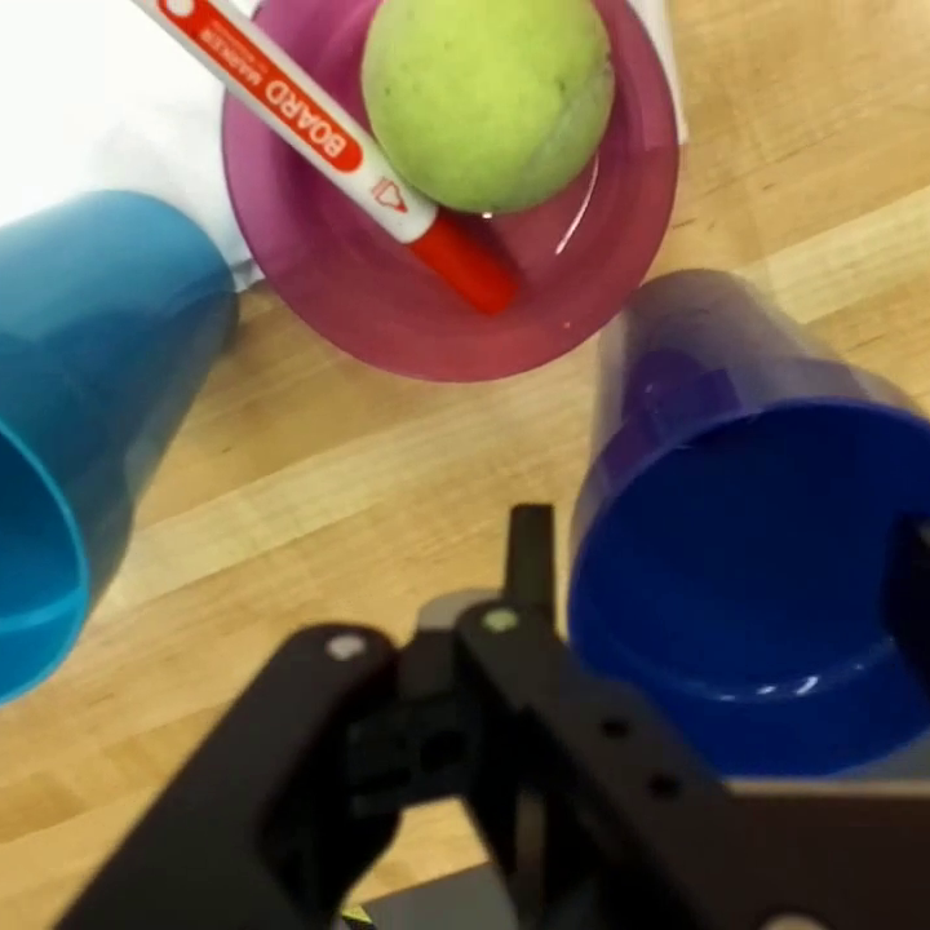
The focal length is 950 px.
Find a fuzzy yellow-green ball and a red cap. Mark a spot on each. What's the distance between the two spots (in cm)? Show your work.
Fuzzy yellow-green ball: at (487, 103), depth ≈ 22.0 cm
Red cap: at (469, 264), depth ≈ 27.6 cm
Difference in the image plane ≈ 2.7 cm
Depth difference = 27.6 - 22.0 = 5.6 cm
Straight-line distance = sqrt(difference in the image plane^2 + depth difference^2) = sqrt(2.7^2 + 5.6^2) = 6.2 cm
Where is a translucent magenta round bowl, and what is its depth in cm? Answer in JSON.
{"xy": [380, 317], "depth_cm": 27.9}
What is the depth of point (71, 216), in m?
0.260
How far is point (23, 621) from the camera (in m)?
0.216
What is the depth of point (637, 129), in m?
0.256
